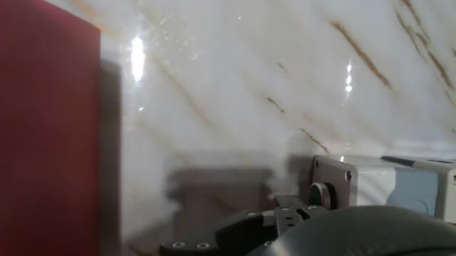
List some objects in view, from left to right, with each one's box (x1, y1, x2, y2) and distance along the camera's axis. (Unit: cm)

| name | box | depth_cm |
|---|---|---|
| red box | [0, 0, 100, 256] | 19.9 |
| white plastic box | [311, 156, 438, 215] | 25.6 |

